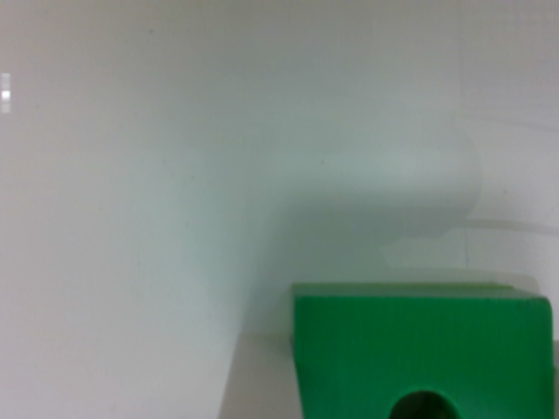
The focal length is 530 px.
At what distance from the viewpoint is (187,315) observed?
0.488 ft

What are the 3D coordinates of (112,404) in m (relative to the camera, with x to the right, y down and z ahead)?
(-0.046, 0.054, 0.148)

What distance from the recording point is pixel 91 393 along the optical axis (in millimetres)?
148

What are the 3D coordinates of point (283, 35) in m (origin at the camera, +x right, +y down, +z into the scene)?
(0.001, -0.048, 0.149)

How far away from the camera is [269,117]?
0.149 m

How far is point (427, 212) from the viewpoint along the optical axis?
15.0cm

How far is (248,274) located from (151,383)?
0.131 ft

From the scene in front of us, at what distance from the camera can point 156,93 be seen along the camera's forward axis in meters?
0.149

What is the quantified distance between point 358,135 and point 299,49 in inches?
1.14

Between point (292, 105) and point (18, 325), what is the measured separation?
0.097m

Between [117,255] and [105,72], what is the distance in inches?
2.00

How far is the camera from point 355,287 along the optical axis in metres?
0.141

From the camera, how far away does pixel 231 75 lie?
0.149m

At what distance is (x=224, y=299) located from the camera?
0.488 feet

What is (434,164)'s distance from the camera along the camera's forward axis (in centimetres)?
15.0

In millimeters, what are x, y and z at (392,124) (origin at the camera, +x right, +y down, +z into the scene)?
(31, -23, 150)

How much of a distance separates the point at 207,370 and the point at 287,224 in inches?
1.82

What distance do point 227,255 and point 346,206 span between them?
0.036m
